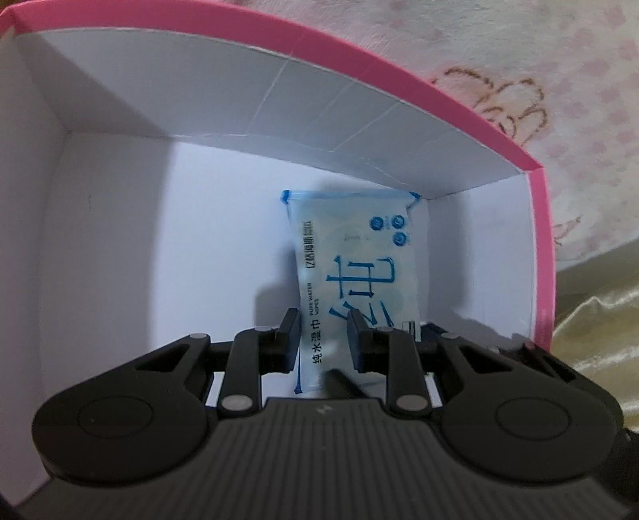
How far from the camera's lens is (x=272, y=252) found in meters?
0.176

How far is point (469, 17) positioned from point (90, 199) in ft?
0.672

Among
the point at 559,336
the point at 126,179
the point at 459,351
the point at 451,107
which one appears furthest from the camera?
the point at 559,336

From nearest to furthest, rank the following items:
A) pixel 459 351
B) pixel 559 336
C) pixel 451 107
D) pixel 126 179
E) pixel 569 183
pixel 459 351
pixel 451 107
pixel 126 179
pixel 569 183
pixel 559 336

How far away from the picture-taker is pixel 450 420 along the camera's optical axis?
0.175ft

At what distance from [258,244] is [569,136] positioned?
0.718 ft

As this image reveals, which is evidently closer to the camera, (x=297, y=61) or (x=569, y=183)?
(x=297, y=61)

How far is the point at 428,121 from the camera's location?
12.5cm

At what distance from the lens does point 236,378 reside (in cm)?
7.0

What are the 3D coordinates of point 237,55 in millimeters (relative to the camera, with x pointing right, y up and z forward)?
(-31, 69, 86)

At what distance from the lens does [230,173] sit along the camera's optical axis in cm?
16.7

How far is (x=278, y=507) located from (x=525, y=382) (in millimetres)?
66

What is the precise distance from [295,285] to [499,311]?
0.135 meters

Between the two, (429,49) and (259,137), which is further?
(259,137)

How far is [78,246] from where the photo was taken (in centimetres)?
12.4

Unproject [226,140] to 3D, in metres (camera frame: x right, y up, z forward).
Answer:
(-0.056, 0.063, 0.154)

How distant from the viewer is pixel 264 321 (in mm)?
170

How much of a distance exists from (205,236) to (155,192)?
4.0 cm

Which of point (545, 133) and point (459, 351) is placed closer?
point (459, 351)

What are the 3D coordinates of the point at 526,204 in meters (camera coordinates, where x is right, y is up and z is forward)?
(0.130, 0.031, 0.161)

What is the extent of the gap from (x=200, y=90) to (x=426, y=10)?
9.6 centimetres

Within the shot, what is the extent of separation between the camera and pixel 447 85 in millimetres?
115

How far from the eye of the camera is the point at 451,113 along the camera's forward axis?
116 millimetres
